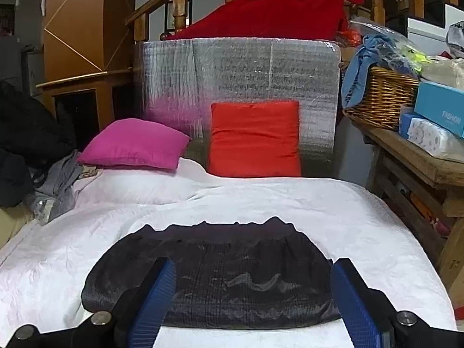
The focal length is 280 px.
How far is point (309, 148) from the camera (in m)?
1.30
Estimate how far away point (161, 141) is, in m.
0.99
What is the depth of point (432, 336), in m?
0.06
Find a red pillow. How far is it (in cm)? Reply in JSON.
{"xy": [255, 139], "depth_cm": 117.8}
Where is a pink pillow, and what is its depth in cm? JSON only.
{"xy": [135, 149], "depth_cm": 91.6}
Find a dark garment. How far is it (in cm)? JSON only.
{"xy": [213, 275], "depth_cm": 50.4}
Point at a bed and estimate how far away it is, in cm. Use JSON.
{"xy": [28, 275], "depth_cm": 52.6}
